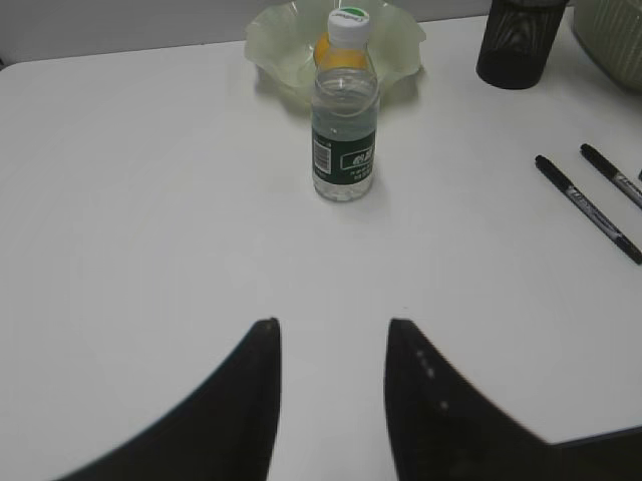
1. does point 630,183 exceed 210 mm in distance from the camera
Yes
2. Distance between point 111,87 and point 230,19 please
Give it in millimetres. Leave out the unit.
177
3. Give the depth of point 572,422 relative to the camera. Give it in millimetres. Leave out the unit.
336
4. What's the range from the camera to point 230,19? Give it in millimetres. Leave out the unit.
655
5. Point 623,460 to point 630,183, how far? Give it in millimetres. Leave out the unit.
265
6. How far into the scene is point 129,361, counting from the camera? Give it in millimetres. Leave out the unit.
367
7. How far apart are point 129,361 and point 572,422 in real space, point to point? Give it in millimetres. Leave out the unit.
314
